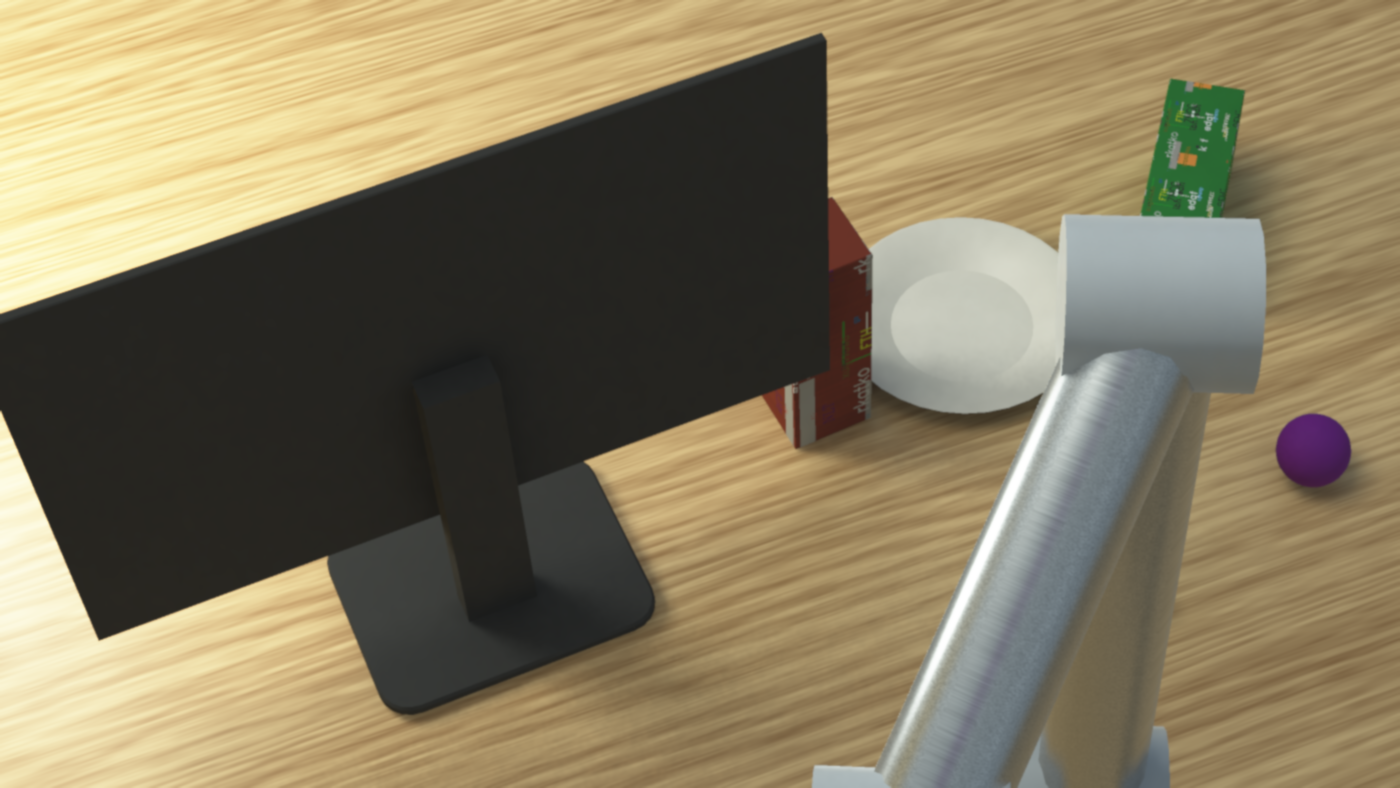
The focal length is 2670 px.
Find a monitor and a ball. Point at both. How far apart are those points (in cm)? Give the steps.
Monitor: pixel (437, 378), depth ≈ 181.0 cm
Ball: pixel (1313, 450), depth ≈ 202.0 cm
Difference in the image plane ≈ 64.5 cm
Depth difference = 202.0 - 181.0 = 21.0 cm
Straight-line distance = √(difference in the image plane² + depth difference²) = √(64.5² + 21.0²) = 67.8 cm
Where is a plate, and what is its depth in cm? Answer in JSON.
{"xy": [963, 315], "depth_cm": 217.3}
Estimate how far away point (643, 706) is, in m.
1.97
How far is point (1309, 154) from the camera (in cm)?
226.6
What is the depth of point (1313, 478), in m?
2.03
